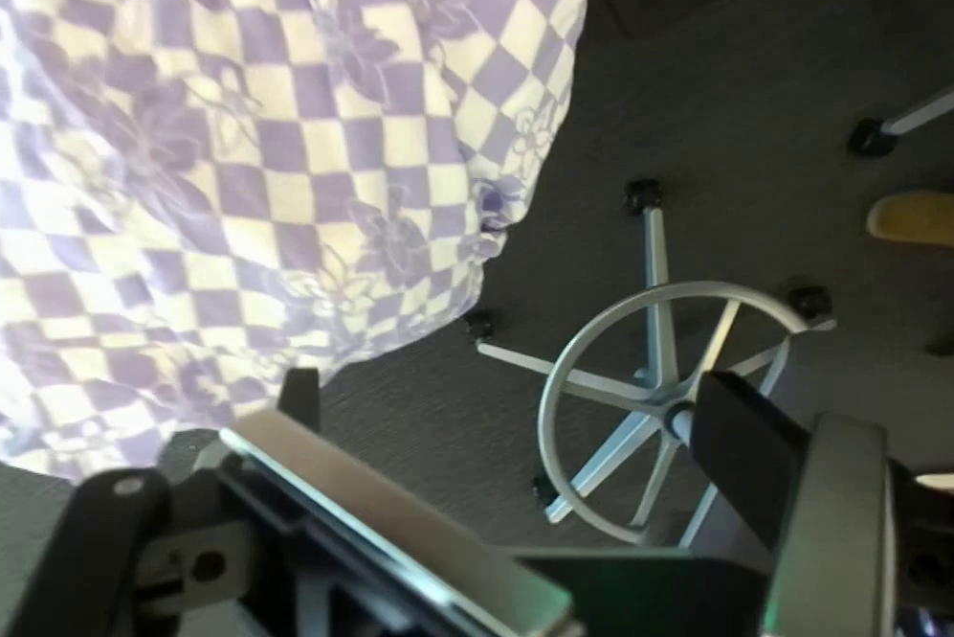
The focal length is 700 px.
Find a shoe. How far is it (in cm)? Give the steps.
Pixel: (916, 216)
Edge pixels: (925, 244), (933, 192)
Size in the image = √((933 − 925)² + (244 − 192)²) = 53 px
True size ≈ 9.8 cm
Distance from the camera = focal length × true size ÷ size in the image = 700 × 9.8 ÷ 53 = 129.4 cm
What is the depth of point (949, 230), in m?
1.293
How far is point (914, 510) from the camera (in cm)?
9.5
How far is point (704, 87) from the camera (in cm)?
132.7
